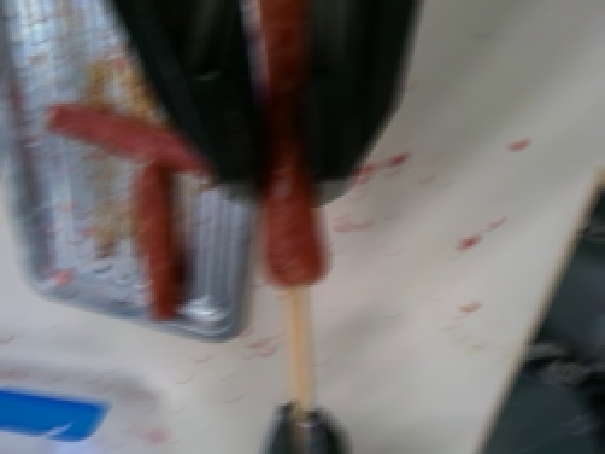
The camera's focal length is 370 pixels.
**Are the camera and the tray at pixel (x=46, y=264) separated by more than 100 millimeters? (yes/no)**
yes

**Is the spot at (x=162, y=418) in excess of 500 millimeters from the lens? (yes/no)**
no

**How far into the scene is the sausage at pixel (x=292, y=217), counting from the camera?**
86 millimeters

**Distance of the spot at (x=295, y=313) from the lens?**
98 millimeters

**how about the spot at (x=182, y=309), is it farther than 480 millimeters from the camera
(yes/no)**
no

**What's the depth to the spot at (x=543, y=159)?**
162 millimeters

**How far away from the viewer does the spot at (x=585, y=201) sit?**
165 millimeters

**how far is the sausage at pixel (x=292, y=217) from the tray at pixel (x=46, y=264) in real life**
221 millimeters

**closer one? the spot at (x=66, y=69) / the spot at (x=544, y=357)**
the spot at (x=66, y=69)

